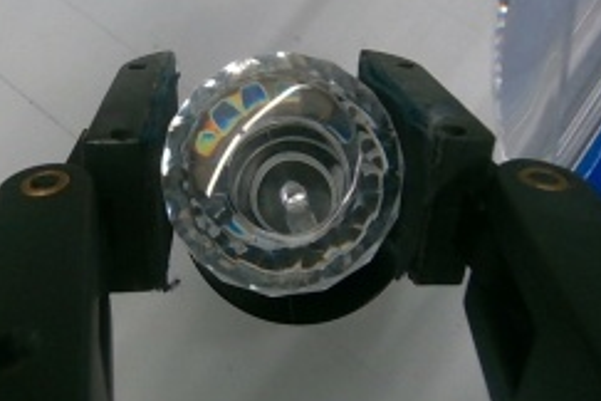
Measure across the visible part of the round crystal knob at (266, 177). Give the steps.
Physical size ≈ 3.9 cm
Endpoints: (167, 197), (400, 151)
Apparent size = √((400 - 167)² + (197 - 151)²) = 237 px
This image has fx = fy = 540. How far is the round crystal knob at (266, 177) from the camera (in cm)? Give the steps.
Distance = focal length × physical size / apparent size = 540 × 3.9 / 237 = 8.9 cm
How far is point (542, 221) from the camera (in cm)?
6.9
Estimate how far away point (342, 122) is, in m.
0.09
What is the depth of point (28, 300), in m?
0.06
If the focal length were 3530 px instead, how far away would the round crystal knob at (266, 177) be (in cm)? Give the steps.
Distance = focal length × physical size / apparent size = 3530 × 3.9 / 237 = 58.1 cm
